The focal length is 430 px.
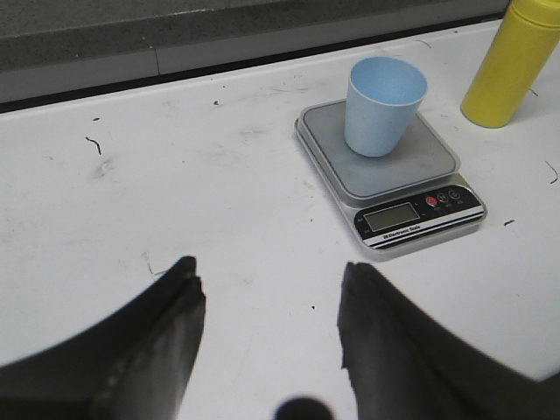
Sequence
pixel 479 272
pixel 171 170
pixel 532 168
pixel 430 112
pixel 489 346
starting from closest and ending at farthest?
pixel 489 346, pixel 479 272, pixel 171 170, pixel 532 168, pixel 430 112

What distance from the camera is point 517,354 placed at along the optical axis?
0.374 meters

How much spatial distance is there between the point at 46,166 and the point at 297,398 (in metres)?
0.357

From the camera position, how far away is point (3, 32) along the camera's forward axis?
18.27 inches

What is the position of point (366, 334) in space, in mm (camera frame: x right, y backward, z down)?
(20, -102, 34)

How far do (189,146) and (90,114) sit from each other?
0.441ft

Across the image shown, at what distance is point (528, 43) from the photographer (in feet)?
1.534

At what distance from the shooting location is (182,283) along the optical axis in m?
0.101

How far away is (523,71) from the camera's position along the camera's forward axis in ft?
1.623

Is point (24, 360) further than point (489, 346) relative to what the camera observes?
No

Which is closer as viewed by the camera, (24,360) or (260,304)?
(24,360)

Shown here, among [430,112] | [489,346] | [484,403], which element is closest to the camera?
[484,403]

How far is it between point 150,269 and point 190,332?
31.9cm

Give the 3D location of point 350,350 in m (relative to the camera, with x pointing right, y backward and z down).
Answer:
(0.018, -0.113, 0.042)

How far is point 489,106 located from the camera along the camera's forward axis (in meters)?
0.541

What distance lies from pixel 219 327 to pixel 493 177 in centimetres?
35.8

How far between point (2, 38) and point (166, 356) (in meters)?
0.501

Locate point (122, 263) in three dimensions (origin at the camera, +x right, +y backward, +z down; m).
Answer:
(-0.150, -0.407, 0.069)

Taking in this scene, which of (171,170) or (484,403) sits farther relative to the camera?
(171,170)

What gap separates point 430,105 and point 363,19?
6.54 inches

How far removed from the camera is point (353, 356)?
0.361 ft

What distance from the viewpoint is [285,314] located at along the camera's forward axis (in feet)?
1.266

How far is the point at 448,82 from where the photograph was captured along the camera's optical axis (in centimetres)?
62.0
